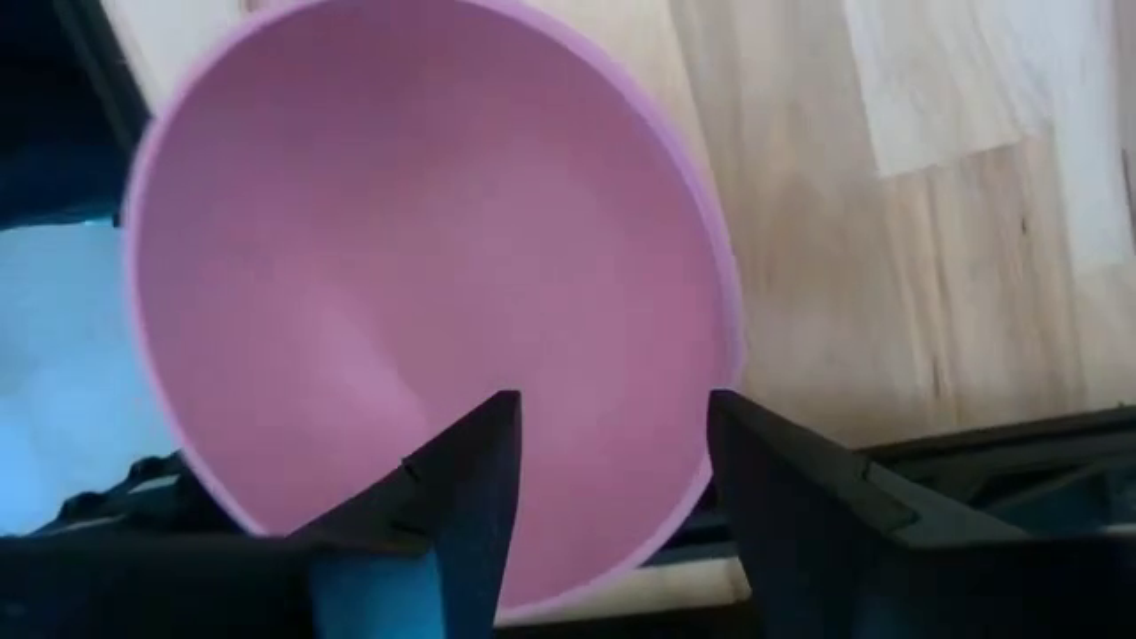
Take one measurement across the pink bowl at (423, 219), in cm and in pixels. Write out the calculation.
Physical size ≈ 14.5 cm
Edge pixels: (132, 181), (728, 384)
Size in pixels = sqrt((728 - 132)^2 + (384 - 181)^2) = 630 px
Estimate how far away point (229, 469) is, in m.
0.158
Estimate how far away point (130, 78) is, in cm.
21.0
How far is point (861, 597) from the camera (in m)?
0.061
